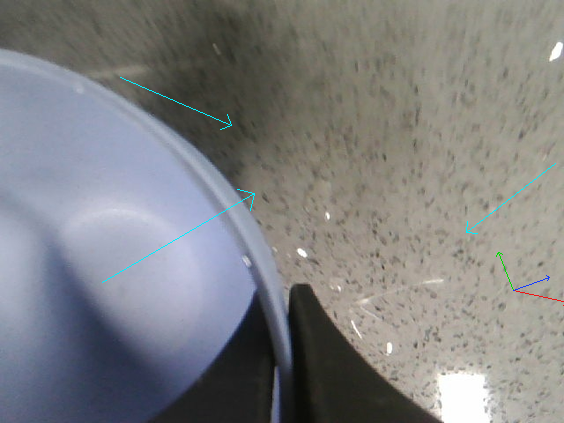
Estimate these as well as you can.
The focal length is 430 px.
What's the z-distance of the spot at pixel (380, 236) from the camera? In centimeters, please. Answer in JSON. {"value_cm": 19.9}
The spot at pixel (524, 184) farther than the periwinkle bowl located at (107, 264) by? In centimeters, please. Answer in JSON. {"value_cm": 4.1}
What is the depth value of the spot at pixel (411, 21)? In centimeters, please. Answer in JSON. {"value_cm": 19.6}
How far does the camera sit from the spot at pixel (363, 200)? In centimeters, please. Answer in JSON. {"value_cm": 19.9}
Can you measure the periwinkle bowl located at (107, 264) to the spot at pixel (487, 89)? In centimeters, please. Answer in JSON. {"value_cm": 17.2}
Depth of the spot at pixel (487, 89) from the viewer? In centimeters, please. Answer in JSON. {"value_cm": 19.2}
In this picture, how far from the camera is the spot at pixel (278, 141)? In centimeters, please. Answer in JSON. {"value_cm": 20.3}
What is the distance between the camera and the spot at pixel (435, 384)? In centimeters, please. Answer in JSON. {"value_cm": 19.7}
